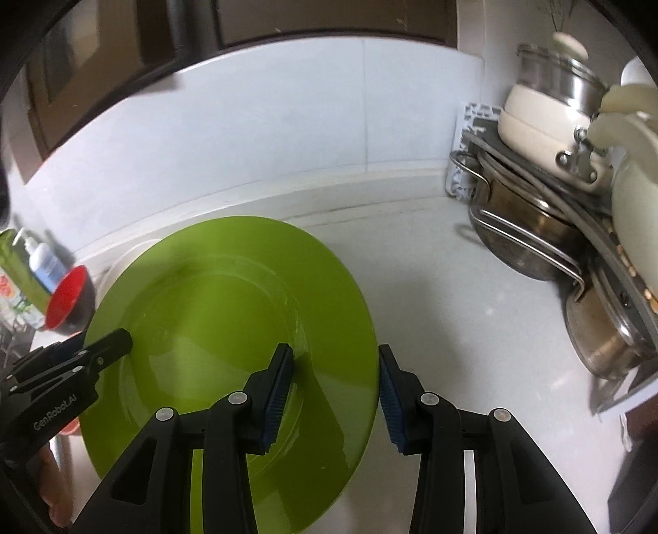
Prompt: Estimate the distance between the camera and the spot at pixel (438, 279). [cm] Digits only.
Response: 27.1

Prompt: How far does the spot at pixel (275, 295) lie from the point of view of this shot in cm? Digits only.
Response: 14.1

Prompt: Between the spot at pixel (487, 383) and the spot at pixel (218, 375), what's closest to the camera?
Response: spot at pixel (218, 375)

